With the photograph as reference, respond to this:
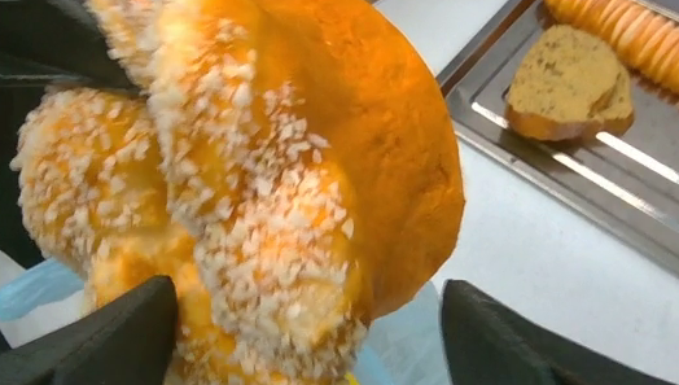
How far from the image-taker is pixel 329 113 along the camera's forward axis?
0.124m

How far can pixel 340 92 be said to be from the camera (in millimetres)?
130

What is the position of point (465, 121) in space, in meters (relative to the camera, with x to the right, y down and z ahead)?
(0.131, -0.074, 0.595)

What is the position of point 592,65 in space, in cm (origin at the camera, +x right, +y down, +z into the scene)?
(24.1, -12.1, 54.9)

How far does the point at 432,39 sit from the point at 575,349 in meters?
0.597

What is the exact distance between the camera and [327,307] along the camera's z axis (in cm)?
11.2

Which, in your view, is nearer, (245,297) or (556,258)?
(245,297)

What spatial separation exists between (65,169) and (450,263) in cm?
43.1

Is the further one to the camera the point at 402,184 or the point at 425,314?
the point at 425,314

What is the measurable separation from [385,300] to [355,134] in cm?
4.3

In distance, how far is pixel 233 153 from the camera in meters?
0.112

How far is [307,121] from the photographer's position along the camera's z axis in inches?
4.64

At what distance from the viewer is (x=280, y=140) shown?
4.50 inches

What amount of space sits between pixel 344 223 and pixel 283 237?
13mm

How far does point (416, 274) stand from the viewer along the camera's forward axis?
147mm

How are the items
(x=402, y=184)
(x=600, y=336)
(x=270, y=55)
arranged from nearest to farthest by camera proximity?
1. (x=270, y=55)
2. (x=402, y=184)
3. (x=600, y=336)

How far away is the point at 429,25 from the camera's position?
66.2 centimetres

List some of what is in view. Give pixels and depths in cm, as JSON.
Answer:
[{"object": "pastry", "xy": [266, 180], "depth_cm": 11.5}]
